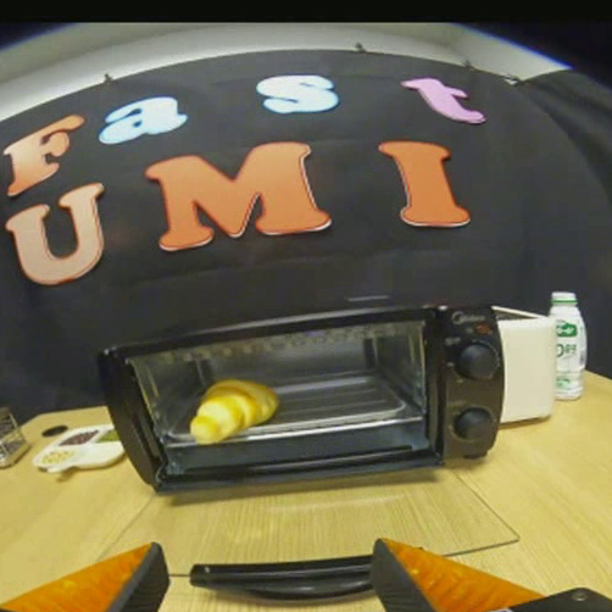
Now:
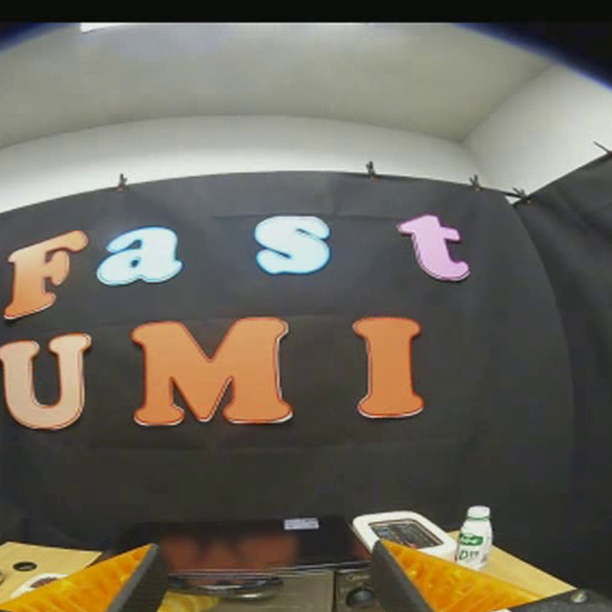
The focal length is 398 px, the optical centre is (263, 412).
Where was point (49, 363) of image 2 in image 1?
[61, 219]
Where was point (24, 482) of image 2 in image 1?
[54, 341]
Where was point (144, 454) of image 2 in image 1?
[175, 280]
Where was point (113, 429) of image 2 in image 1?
[139, 263]
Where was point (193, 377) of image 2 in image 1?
[217, 197]
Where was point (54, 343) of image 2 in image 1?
[64, 199]
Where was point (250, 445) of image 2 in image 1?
[290, 257]
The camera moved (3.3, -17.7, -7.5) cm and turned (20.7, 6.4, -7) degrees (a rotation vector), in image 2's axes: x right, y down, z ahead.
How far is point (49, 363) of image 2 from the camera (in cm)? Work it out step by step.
In image 1: (61, 219)
Lens distortion: too large to triangulate
Depth by eye ≈ 93.0 cm
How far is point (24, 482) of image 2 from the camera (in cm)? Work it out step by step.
In image 1: (54, 341)
Lens distortion: too large to triangulate
Depth by eye ≈ 94.5 cm
